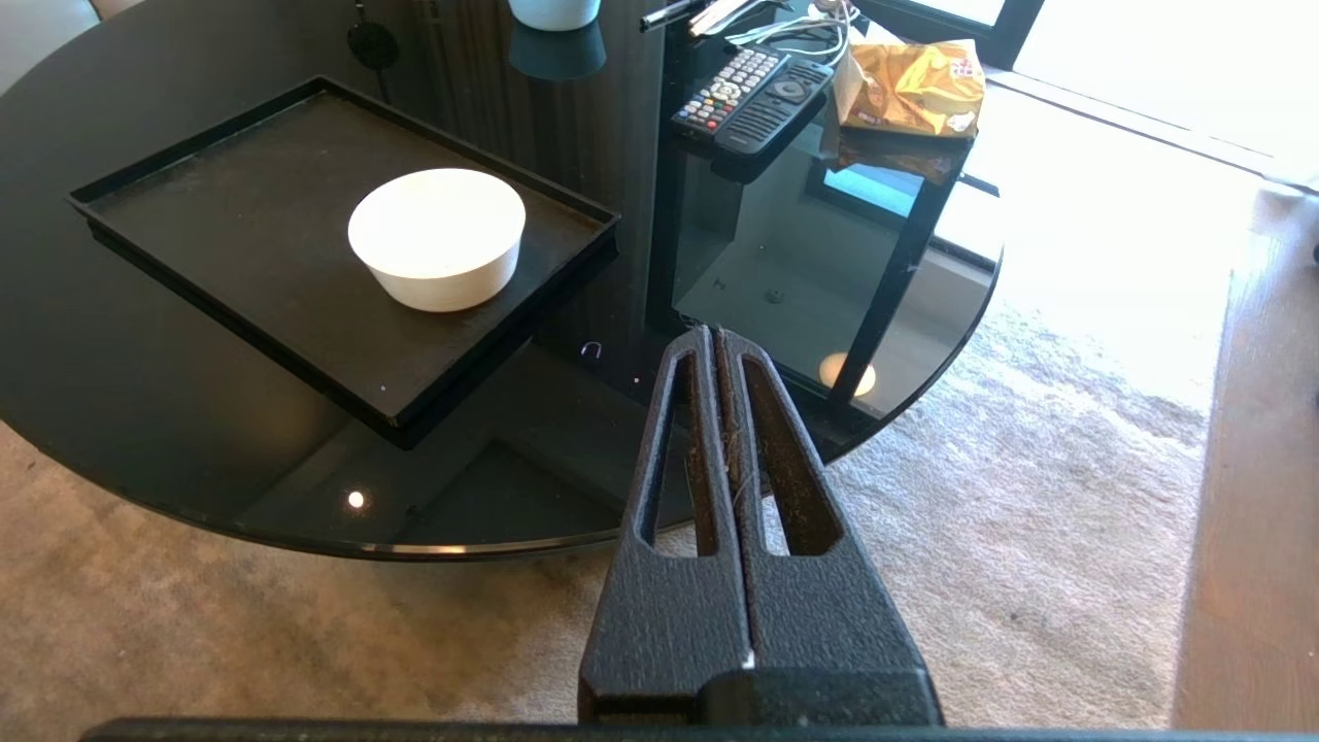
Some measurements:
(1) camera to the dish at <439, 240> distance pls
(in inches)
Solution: 18.5
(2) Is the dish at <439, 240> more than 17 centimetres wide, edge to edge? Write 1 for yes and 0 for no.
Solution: 0
